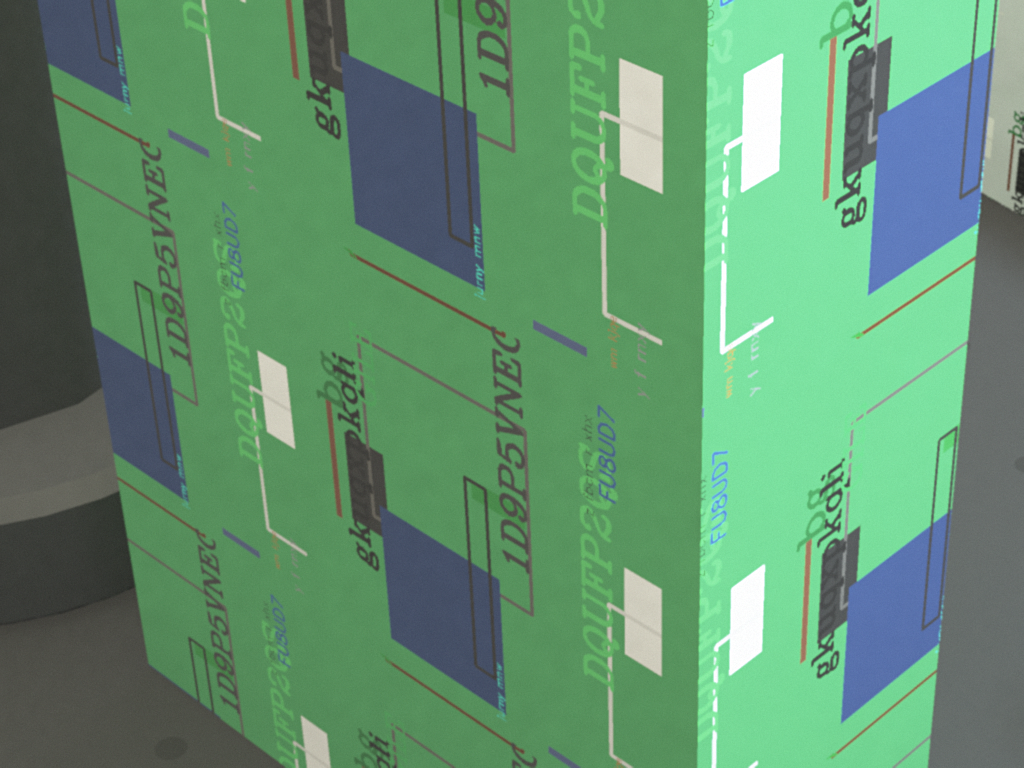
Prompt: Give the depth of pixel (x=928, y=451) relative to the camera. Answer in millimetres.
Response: About 390 millimetres

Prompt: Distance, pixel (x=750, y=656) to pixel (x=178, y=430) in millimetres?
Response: About 134 millimetres

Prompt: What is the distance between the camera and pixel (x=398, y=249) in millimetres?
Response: About 372 millimetres

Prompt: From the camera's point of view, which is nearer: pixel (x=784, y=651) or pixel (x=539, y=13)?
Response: Pixel (x=539, y=13)

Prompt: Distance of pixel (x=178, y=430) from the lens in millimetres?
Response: About 454 millimetres

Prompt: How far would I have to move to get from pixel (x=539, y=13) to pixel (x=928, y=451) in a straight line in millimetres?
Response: About 113 millimetres

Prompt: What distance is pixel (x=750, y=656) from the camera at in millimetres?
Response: About 374 millimetres

